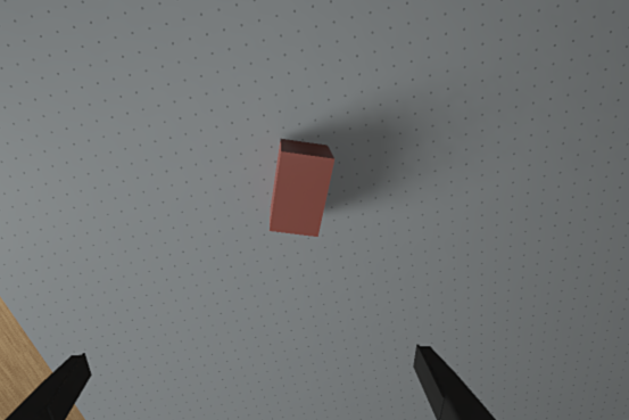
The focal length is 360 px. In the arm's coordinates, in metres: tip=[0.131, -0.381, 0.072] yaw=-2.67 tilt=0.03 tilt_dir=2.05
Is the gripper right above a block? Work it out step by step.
Block: pixel (300, 187)
Spot straight below the gripper: (264, 195)
Gap right in the picture ≈ 0.020 m
Gap up in the picture ≈ 0.015 m
Picture right, in the arm's axes = (cos(yaw), sin(yaw)) = (cos(-2.67), sin(-2.67)) = (-0.891, -0.454)
Picture up, in the arm's axes = (-sin(yaw), cos(yaw)) = (0.454, -0.891)
Move = gap right × picture right + gap up × picture up = 0.020 × (-0.891, -0.454) + 0.015 × (0.454, -0.891) = (-0.011, -0.022) m
Goal = tip + move = (0.131, -0.381) + (-0.011, -0.022) = (0.120, -0.403) m
Distance to move = √((-0.011)² + (-0.022)²) = 0.025 m
Lined up (within 0.02 m)? 0.025 ≥ 0.02, so no
